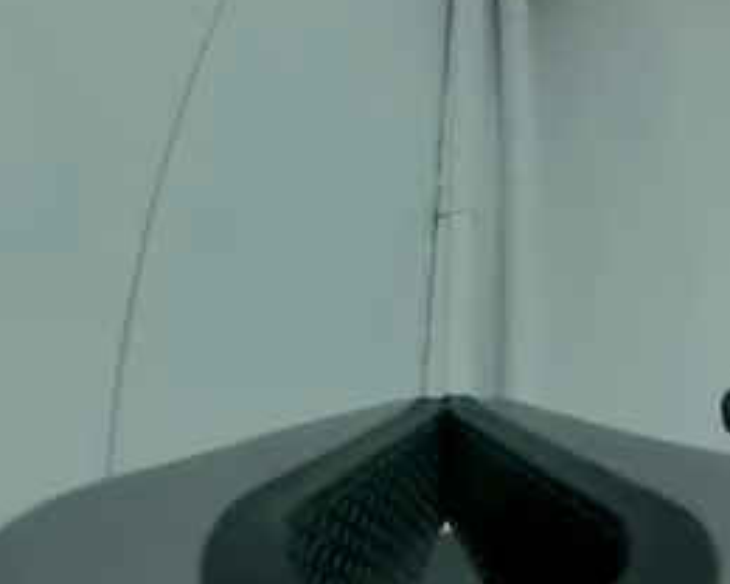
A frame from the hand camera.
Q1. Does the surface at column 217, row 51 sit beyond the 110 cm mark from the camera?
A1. No.

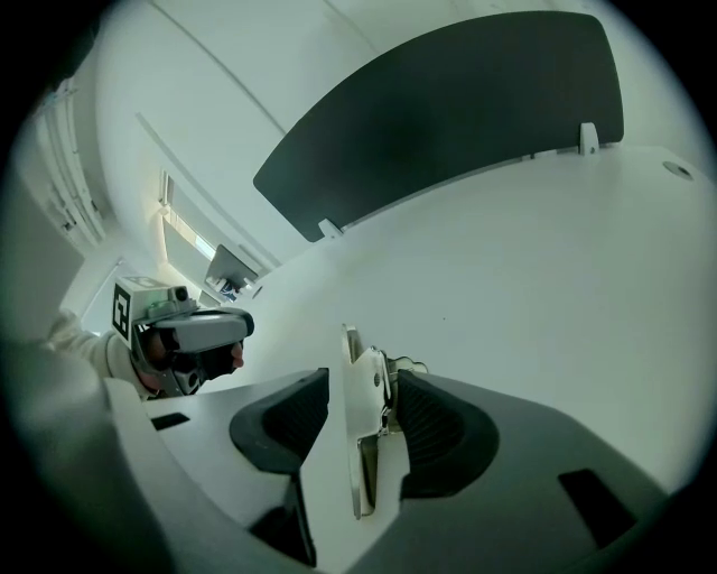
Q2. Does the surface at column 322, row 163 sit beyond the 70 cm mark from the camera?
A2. No.

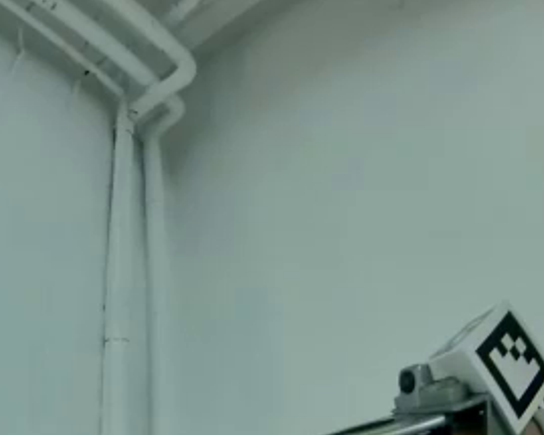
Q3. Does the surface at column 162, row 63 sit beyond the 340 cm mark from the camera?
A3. No.

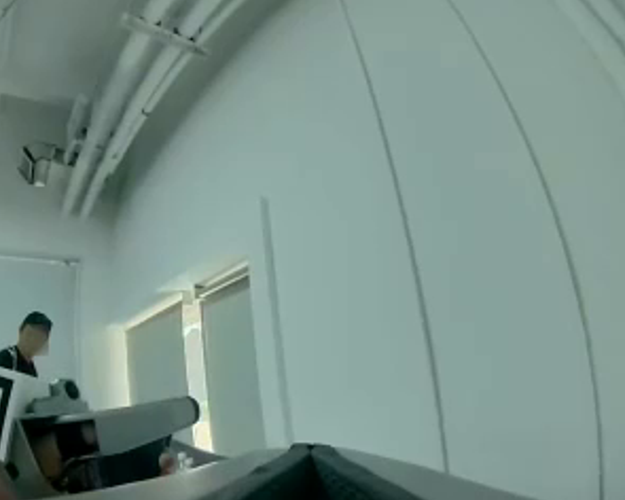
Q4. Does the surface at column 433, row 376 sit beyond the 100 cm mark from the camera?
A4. No.

